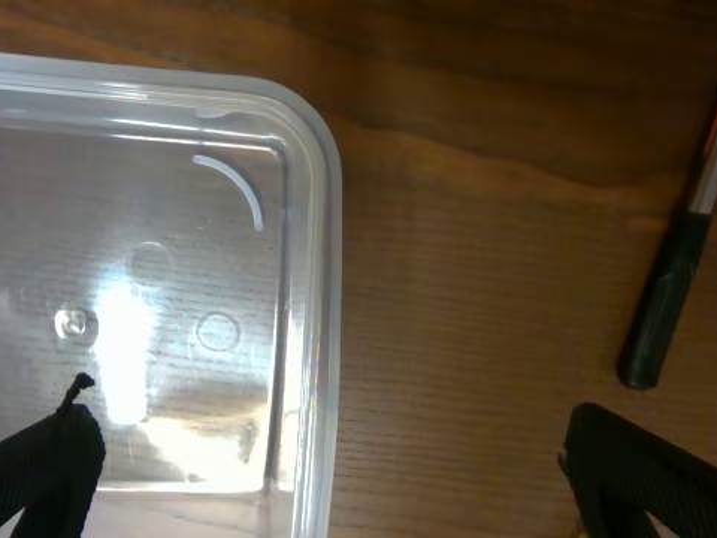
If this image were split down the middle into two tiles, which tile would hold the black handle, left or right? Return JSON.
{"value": "right"}

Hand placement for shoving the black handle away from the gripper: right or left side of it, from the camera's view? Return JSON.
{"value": "left"}

